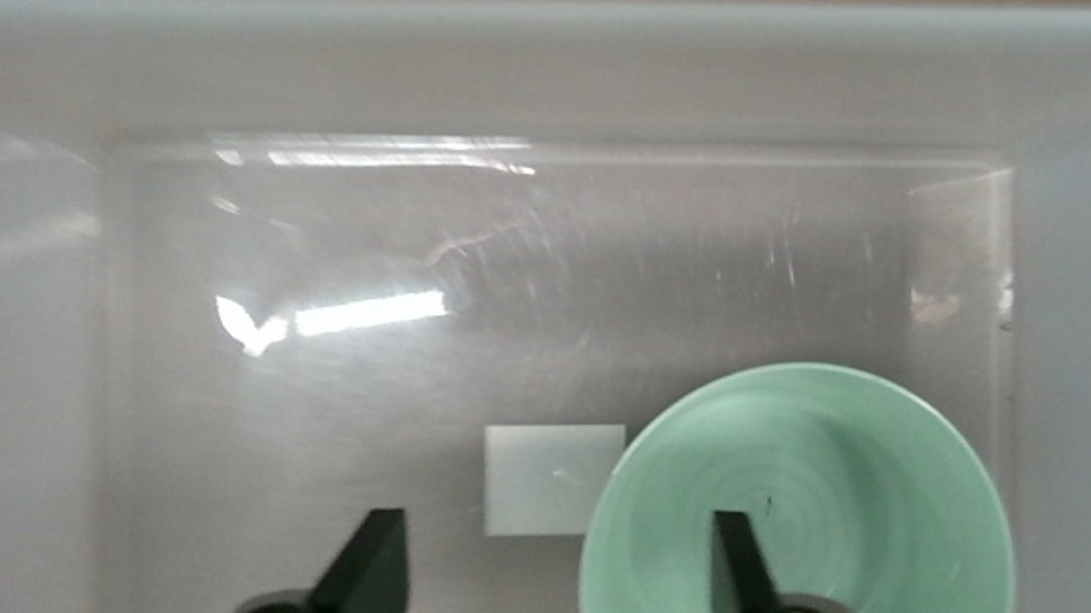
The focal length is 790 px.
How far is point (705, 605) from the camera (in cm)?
26.1
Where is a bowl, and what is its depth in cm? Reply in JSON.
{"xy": [843, 496], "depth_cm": 26.0}
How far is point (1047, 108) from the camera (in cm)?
22.3
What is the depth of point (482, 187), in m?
0.259
